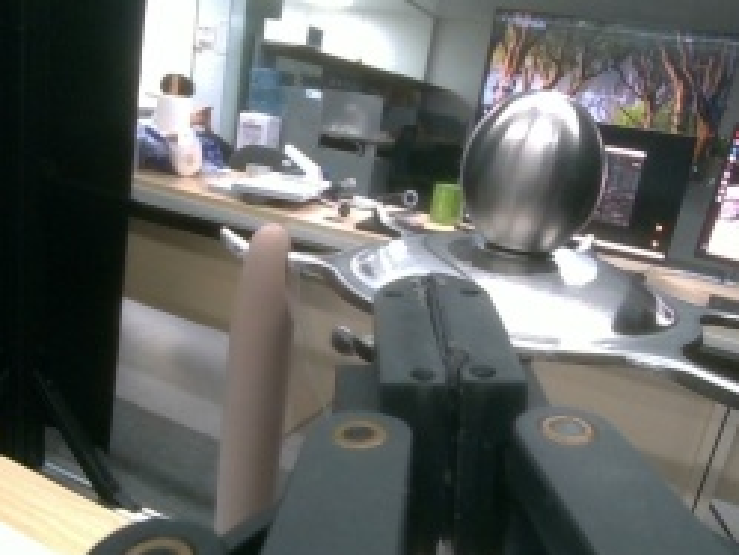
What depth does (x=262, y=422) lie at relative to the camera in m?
0.16

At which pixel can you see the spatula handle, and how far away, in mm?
(256, 375), 159 mm

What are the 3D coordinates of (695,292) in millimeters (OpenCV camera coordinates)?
(829, 38, 1633)

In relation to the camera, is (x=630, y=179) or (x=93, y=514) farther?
(x=630, y=179)

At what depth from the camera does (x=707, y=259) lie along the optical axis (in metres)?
1.74

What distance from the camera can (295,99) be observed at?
5.20m

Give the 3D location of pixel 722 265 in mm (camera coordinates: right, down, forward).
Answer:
(947, -32, 1725)

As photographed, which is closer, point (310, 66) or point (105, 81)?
point (105, 81)

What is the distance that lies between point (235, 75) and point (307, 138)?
0.76m

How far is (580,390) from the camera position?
158.4cm

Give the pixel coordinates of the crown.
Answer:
[541,271]

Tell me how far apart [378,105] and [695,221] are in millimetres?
3627

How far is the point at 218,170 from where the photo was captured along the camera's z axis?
225.9 cm

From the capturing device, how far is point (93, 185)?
1.39m

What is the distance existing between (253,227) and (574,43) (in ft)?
11.28

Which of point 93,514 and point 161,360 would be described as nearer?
point 93,514

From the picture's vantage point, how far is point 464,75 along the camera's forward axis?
4817mm

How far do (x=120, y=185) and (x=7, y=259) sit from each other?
1.125 ft

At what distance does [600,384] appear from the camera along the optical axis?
1.56 m
